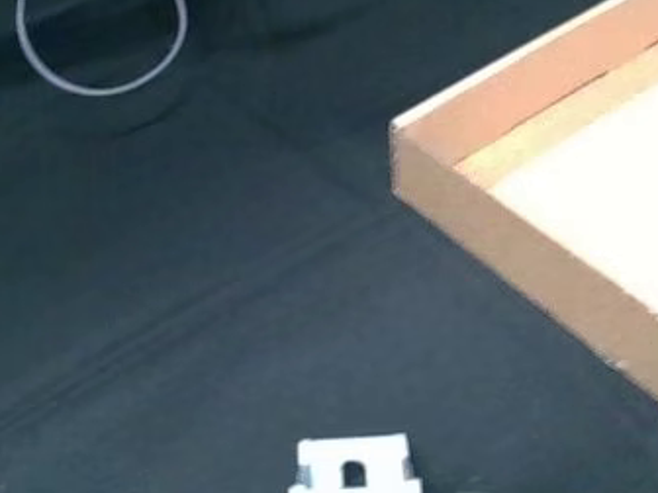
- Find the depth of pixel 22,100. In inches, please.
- 16.5 inches.
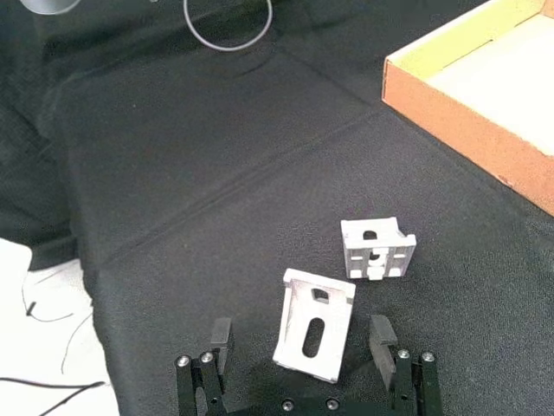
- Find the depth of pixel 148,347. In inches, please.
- 8.0 inches.
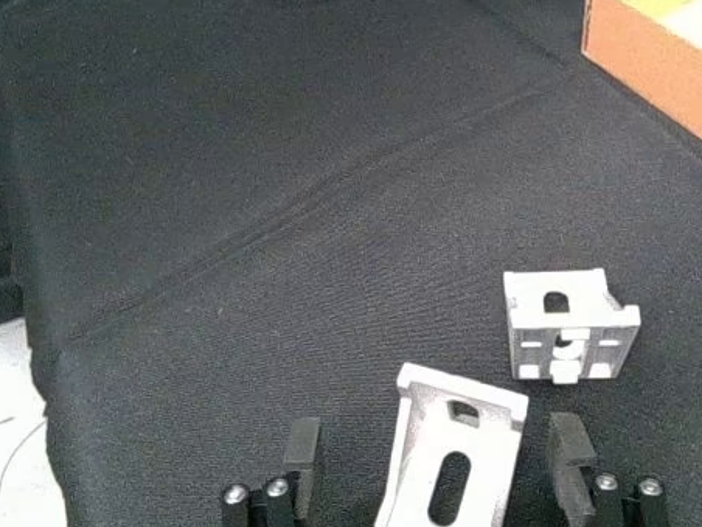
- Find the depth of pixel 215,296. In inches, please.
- 9.7 inches.
